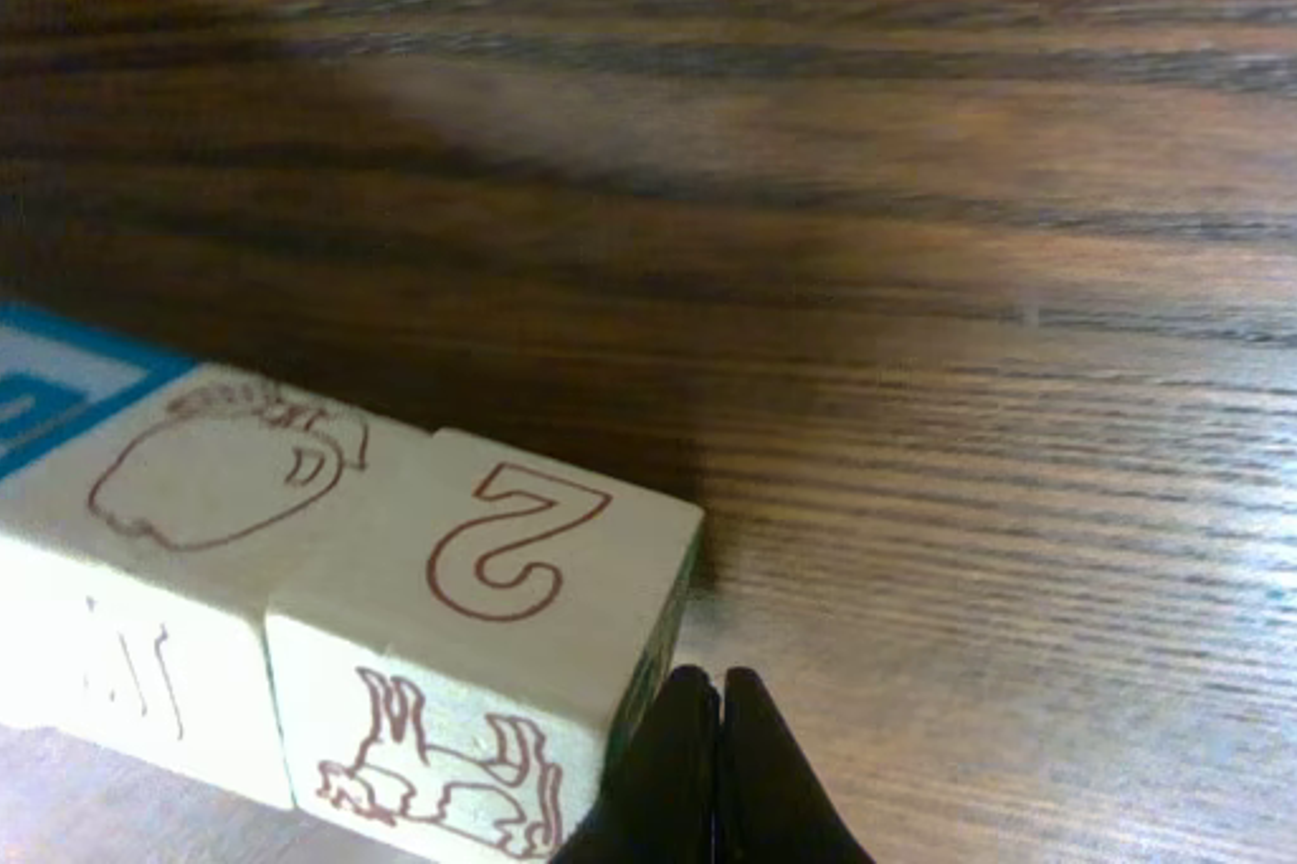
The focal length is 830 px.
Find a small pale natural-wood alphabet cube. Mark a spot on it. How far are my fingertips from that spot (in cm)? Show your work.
Where the fingertips would meet: at (705, 707), depth ≈ 9.5 cm
Small pale natural-wood alphabet cube: at (474, 619), depth ≈ 7.4 cm
Ahead = object depth - fingertip depth = 7.4 - 9.5 = -2.1 cm
Right of the fingertips ≈ -2.1 cm
Down from the fingertips ≈ -1.5 cm
Straight-line distance = √(ahead² + right² + down²) = √((-2.1)² + (-2.1)² + (-1.5)²) = 3.3 cm
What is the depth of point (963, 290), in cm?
7.4
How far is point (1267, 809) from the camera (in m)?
0.09
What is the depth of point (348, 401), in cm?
10.4
